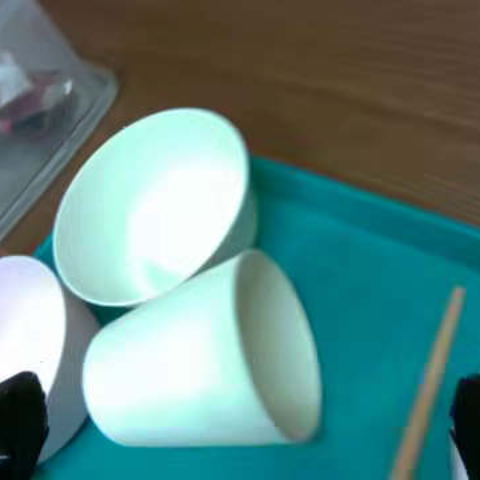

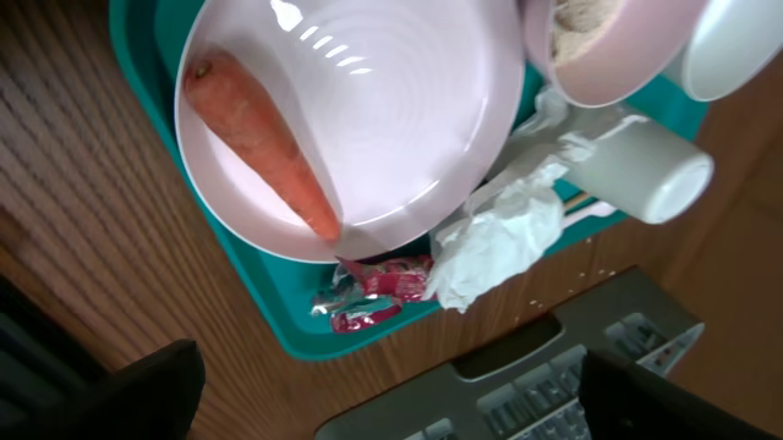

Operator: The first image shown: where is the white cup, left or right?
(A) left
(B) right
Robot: (A)
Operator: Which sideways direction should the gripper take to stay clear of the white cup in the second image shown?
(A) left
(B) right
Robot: (A)
